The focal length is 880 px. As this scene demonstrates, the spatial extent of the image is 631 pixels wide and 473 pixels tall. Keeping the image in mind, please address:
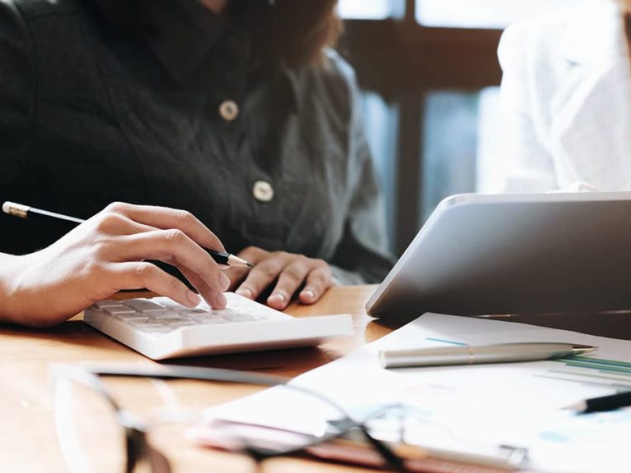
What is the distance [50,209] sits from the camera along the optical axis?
116 centimetres

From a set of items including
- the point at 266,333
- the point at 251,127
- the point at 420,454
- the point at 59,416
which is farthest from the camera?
the point at 251,127

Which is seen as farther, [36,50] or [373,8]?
[373,8]

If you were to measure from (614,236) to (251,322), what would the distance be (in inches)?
12.3

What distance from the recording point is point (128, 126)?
1.18 metres

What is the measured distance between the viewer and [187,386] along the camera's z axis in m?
0.57

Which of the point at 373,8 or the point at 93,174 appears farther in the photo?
the point at 373,8

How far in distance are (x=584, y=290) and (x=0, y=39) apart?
2.44 ft

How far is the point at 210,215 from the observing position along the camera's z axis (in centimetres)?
121

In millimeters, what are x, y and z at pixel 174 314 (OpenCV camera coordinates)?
(-114, 64, 719)

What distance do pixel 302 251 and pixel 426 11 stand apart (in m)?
1.21

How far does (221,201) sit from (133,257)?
512 mm

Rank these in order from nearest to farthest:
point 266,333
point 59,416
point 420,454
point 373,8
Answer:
point 420,454, point 59,416, point 266,333, point 373,8

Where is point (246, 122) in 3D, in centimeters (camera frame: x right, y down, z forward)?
(-10, -17, 131)

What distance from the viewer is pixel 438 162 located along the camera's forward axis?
2.42 m

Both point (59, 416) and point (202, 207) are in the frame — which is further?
point (202, 207)

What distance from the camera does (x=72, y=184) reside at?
3.78 feet

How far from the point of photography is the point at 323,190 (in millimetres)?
1364

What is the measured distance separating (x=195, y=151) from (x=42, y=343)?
1.84 ft

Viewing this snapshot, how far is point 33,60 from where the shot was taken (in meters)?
1.11

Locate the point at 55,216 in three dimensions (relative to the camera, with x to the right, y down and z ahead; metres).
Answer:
(-0.24, -0.02, 0.81)

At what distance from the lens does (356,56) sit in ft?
7.56

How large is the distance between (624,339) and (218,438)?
0.41 metres
